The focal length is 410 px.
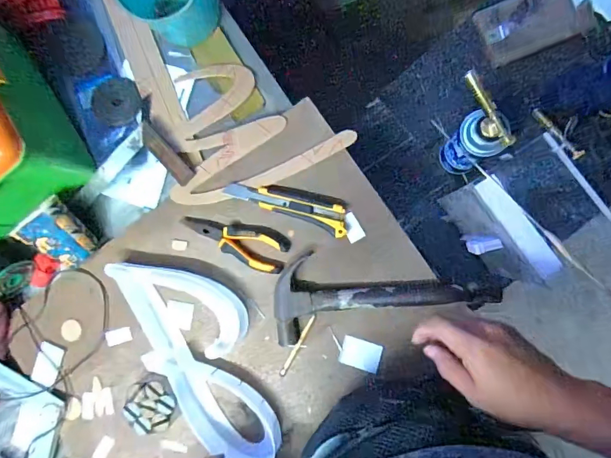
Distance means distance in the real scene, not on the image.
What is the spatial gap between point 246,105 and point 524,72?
49.3cm

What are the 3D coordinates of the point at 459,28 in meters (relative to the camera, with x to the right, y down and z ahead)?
(0.275, -0.359, 0.737)

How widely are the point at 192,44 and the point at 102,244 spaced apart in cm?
33.7

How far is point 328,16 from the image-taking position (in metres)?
0.74

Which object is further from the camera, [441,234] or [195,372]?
[441,234]

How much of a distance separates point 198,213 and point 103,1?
37.5cm

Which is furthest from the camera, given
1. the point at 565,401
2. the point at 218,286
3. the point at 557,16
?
the point at 557,16

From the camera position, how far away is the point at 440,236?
0.74m

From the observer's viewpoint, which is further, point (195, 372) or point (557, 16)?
point (557, 16)

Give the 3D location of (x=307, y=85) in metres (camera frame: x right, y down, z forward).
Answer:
(0.004, -0.262, 0.755)

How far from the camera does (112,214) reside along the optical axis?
2.107ft

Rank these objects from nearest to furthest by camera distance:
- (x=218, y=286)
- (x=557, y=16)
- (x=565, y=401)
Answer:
(x=565, y=401) < (x=218, y=286) < (x=557, y=16)

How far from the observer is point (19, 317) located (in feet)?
2.10

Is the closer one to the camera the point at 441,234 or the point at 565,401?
the point at 565,401

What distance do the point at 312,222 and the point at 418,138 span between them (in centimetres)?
31.1

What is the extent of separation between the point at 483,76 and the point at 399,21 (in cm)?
18.2

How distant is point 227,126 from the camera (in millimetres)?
613

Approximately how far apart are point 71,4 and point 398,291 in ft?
2.18

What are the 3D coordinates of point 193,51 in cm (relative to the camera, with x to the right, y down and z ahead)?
(-17.1, -27.2, 63.2)

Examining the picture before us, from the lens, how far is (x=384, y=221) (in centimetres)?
56.7

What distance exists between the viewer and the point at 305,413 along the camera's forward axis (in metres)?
0.57

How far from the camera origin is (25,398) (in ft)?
2.06

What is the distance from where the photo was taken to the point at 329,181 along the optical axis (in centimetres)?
57.5
